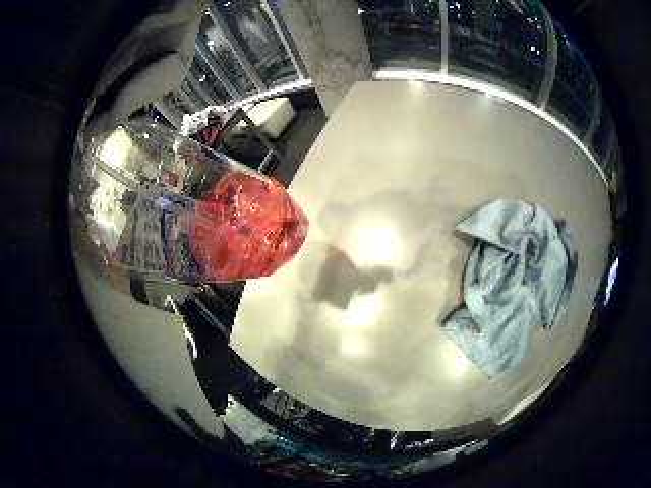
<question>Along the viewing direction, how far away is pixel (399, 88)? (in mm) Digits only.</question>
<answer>444</answer>
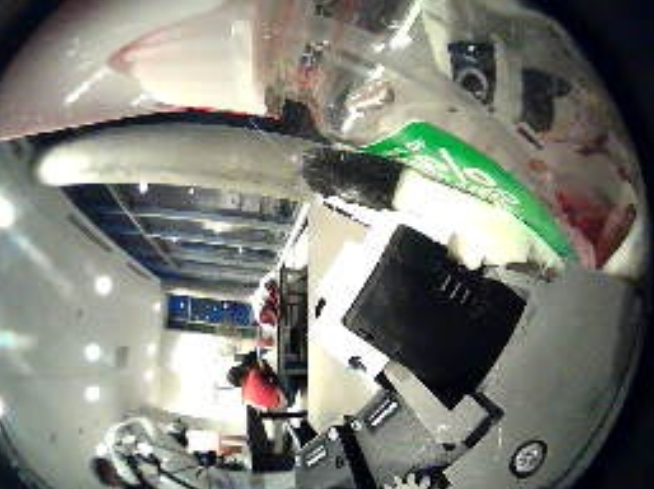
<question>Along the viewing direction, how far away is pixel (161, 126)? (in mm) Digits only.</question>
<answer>1155</answer>
